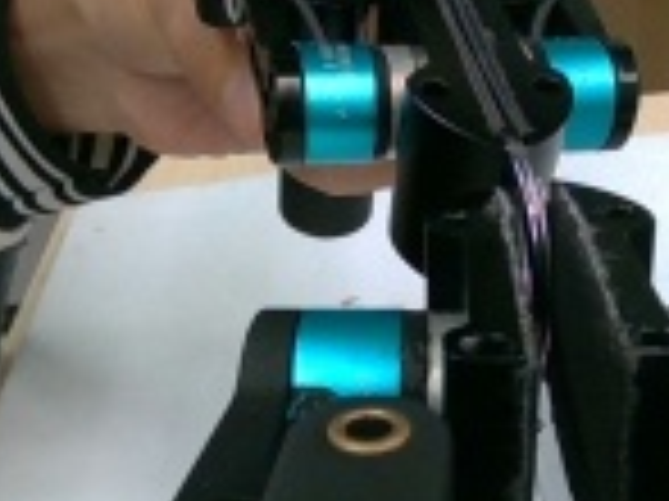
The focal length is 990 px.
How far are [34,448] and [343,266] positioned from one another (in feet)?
0.52

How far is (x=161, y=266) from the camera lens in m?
0.49

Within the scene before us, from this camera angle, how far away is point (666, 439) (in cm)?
7.7

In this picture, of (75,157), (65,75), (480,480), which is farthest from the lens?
(75,157)

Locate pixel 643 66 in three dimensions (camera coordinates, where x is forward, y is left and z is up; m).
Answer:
(2.000, -0.645, 0.383)

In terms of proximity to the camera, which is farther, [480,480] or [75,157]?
[75,157]

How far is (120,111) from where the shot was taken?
0.912 feet

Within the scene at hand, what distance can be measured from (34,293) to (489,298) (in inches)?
16.82

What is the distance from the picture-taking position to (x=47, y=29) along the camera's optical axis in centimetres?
27.4

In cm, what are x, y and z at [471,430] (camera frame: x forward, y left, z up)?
(8.1, -1.1, -1.5)

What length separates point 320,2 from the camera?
160 mm

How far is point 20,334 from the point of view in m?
0.46

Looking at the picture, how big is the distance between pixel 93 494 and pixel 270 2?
10.02 inches

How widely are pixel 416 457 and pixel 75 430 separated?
35.2cm

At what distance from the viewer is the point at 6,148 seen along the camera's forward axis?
0.30 m

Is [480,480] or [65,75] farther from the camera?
[65,75]

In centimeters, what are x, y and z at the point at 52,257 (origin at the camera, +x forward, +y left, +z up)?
(51.0, 13.9, -0.3)

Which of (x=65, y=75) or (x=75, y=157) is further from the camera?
(x=75, y=157)

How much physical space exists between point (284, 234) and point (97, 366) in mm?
118

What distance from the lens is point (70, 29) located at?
268 millimetres

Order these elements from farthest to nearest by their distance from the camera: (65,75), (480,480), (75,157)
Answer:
(75,157) → (65,75) → (480,480)

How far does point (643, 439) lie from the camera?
0.08 metres
